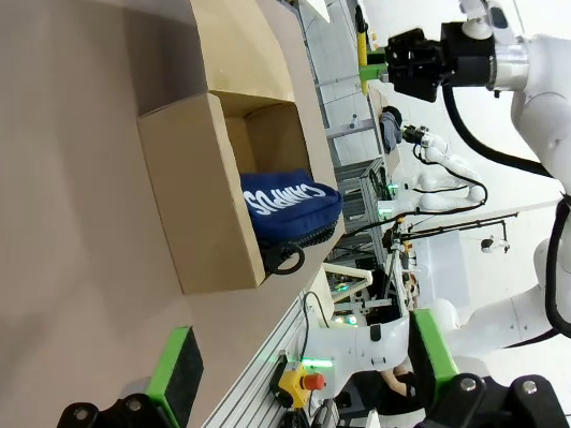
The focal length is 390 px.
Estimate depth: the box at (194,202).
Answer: 347 millimeters
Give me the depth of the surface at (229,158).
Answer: 336 millimeters
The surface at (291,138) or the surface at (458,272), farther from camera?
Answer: The surface at (458,272)
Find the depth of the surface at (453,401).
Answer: 91 millimeters
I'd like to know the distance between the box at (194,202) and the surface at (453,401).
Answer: 294 millimeters
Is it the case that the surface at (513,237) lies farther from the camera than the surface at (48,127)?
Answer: Yes
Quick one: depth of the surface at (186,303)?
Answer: 377 millimeters
